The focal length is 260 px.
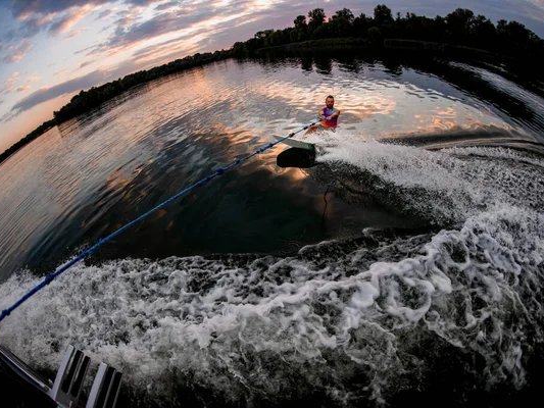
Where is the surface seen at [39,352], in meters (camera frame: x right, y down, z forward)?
(-4.15, 2.65, 4.67)

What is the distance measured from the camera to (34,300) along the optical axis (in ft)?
19.0

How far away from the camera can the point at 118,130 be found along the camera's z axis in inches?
933

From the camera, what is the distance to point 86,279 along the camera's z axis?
238 inches

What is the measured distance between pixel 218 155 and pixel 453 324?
34.2 ft

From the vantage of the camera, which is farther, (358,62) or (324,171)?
(358,62)

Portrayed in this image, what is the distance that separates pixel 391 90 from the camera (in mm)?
18880

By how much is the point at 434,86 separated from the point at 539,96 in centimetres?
615

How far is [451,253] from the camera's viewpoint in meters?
4.71

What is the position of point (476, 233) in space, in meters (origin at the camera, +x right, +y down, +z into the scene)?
(4.13, 0.59, 5.08)

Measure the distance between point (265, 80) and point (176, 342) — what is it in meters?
33.3

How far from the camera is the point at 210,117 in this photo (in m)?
19.2

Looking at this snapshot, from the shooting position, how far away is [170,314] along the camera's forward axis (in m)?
4.64

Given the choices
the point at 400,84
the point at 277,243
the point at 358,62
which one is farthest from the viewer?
the point at 358,62

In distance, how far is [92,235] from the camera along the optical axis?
841 centimetres

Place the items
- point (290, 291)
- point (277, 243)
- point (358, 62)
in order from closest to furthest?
1. point (290, 291)
2. point (277, 243)
3. point (358, 62)

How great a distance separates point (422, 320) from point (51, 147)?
37058 millimetres

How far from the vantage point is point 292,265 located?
16.9 feet

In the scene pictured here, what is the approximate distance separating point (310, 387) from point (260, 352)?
802 millimetres

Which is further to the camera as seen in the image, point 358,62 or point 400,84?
point 358,62

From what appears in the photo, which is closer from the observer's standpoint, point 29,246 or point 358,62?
point 29,246

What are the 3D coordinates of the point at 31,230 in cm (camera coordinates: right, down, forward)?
(-950, 103, 1034)

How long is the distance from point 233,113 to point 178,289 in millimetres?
16093
